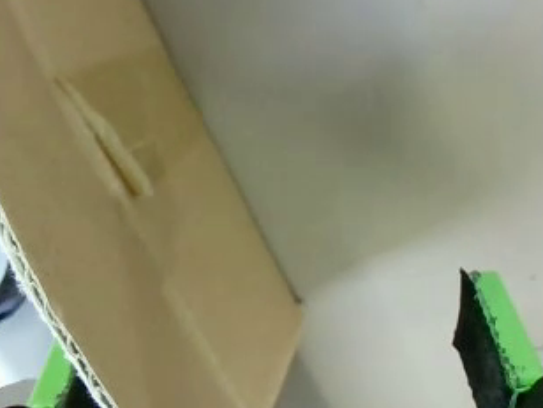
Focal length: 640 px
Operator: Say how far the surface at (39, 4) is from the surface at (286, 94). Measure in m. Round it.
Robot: I'd say 0.12 m.
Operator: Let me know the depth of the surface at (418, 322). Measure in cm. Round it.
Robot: It's 31 cm away.
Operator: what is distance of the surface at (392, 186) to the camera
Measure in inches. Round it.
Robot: Its depth is about 11 in.
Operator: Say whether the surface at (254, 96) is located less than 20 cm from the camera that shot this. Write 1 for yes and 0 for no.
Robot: 0
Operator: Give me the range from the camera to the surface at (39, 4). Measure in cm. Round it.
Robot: That's 20 cm.
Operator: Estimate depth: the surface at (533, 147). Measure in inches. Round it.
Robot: 10 in from the camera.
